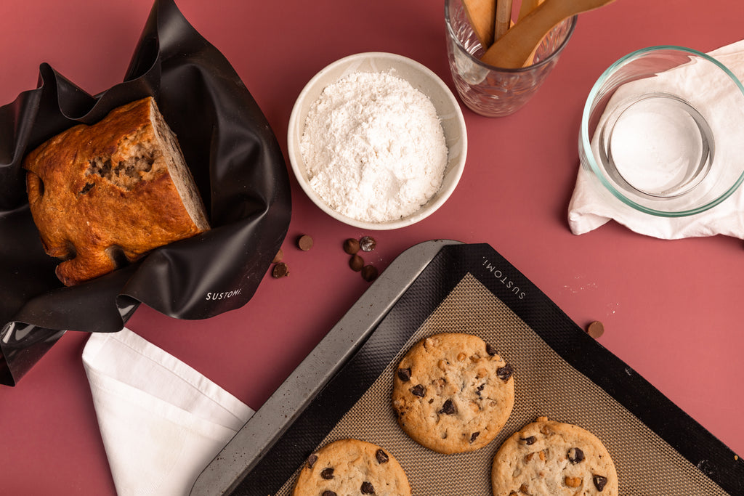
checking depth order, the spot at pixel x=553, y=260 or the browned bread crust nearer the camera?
The browned bread crust.
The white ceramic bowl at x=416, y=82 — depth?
0.477 metres.
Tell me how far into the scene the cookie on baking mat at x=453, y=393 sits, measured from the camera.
0.474 metres.
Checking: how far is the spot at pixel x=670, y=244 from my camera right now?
0.503 metres.
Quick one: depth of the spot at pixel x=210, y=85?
0.447 metres.
